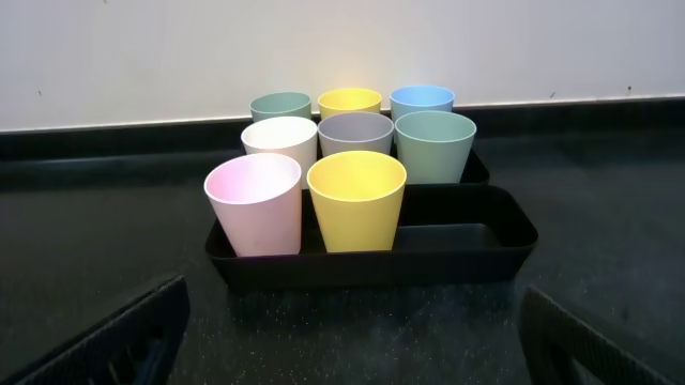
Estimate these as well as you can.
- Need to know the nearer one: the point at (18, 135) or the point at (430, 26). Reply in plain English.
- Checking the point at (18, 135) against the point at (430, 26), the one with less depth is the point at (430, 26).
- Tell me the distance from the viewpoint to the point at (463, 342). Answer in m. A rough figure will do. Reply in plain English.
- From where the picture was taken, the point at (463, 342) is about 0.24 m away.
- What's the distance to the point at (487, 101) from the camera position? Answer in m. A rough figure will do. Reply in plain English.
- Seen from the camera, the point at (487, 101) lies at a depth of 0.50 m.
